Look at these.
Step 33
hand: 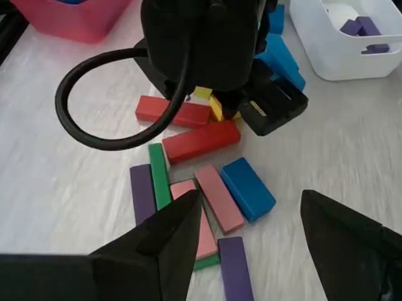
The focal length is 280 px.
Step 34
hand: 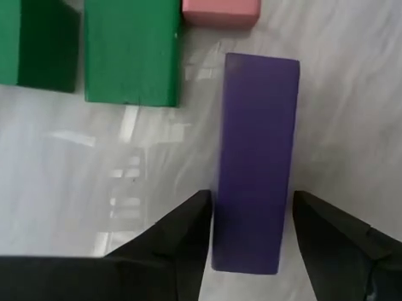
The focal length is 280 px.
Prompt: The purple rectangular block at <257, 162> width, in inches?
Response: 0.9

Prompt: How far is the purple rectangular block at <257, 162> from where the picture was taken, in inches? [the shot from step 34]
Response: 3.5

